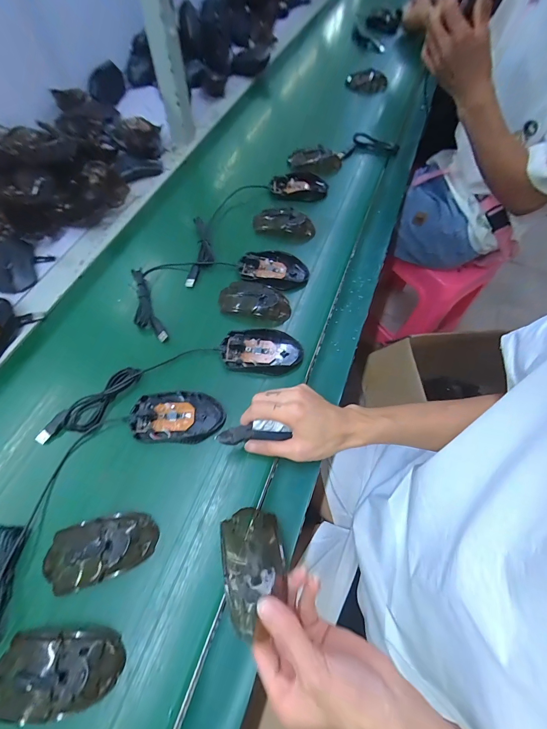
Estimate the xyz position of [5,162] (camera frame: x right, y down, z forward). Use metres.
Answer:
(-0.461, -0.348, 0.532)

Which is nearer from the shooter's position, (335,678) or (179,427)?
(335,678)

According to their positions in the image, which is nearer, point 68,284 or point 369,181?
point 68,284

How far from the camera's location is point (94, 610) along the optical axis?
31.2 cm

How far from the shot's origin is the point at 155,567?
1.084 ft

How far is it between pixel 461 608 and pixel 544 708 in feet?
0.279

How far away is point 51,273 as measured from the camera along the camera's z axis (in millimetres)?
499

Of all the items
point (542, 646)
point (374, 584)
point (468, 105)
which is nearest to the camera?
point (542, 646)

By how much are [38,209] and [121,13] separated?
18.05 inches

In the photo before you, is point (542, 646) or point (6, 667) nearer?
point (542, 646)

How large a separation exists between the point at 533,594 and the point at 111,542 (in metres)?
0.369

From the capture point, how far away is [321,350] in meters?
0.459

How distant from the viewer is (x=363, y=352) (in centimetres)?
136.0

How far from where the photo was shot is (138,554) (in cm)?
32.2

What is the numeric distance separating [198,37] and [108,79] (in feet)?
0.834

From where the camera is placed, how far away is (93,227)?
0.551 metres

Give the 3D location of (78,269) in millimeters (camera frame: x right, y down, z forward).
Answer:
(-321, -157, 509)

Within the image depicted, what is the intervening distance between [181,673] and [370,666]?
17.7 cm

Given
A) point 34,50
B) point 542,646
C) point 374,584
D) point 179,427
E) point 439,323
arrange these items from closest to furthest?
point 542,646 → point 179,427 → point 374,584 → point 34,50 → point 439,323

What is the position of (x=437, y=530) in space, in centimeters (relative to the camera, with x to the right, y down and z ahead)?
(18.3, 18.6, 34.6)

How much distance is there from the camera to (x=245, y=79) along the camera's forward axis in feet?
2.773

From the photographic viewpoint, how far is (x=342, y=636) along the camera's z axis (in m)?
0.283

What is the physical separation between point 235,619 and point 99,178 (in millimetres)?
720
